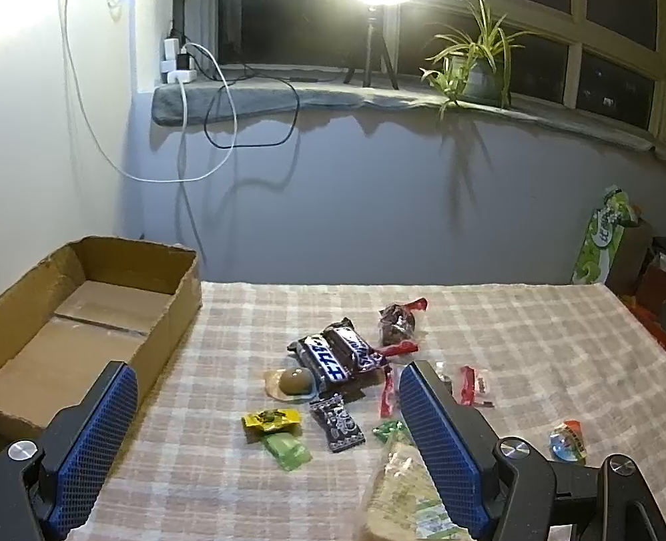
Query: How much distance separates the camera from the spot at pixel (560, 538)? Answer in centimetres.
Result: Approximately 22.4 cm.
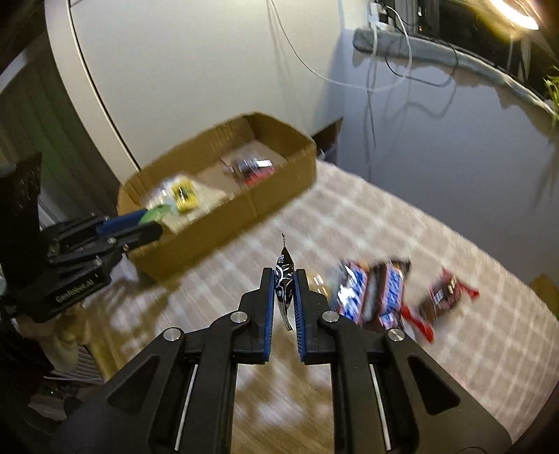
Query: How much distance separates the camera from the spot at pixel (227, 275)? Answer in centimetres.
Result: Approximately 22.7 cm.
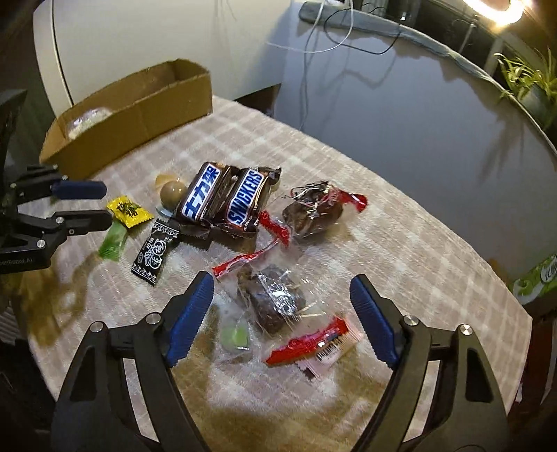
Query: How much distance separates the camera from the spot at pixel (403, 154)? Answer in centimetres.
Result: Approximately 53.0 cm.
